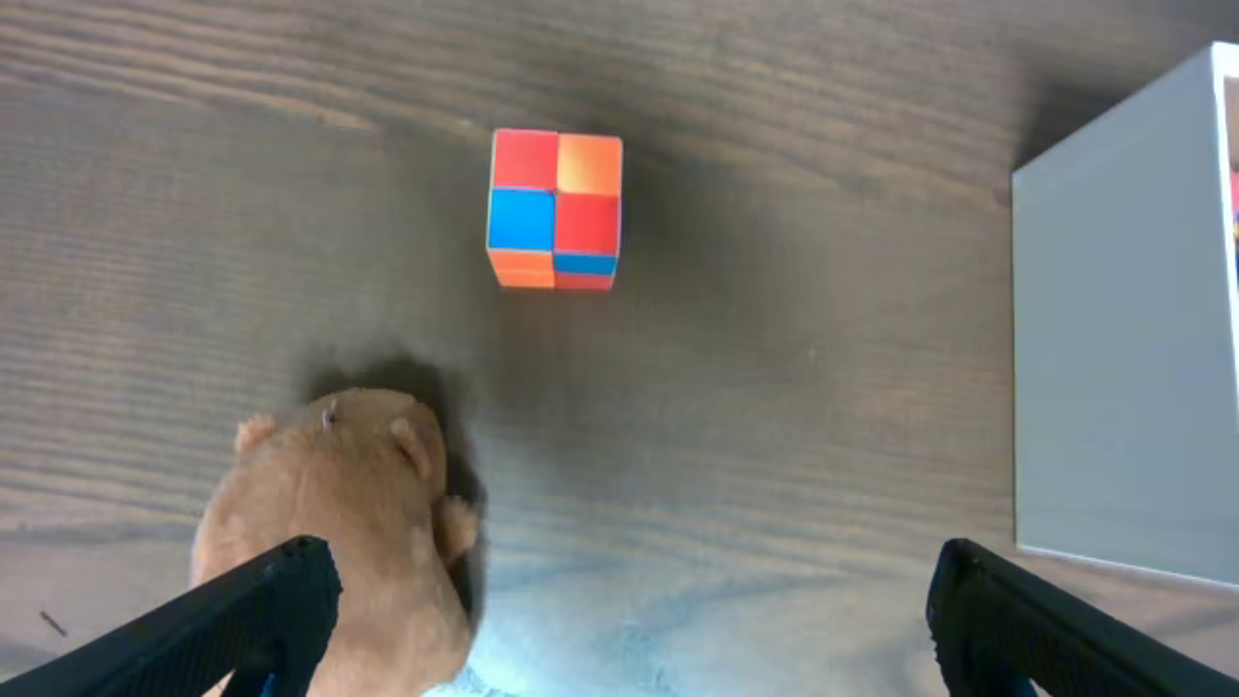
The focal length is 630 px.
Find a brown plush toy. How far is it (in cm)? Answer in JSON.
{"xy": [337, 477], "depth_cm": 19.0}
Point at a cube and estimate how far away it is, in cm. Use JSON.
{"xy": [556, 171], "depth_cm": 23.9}
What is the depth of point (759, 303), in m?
0.29
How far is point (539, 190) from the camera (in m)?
0.24
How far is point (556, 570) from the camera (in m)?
0.26
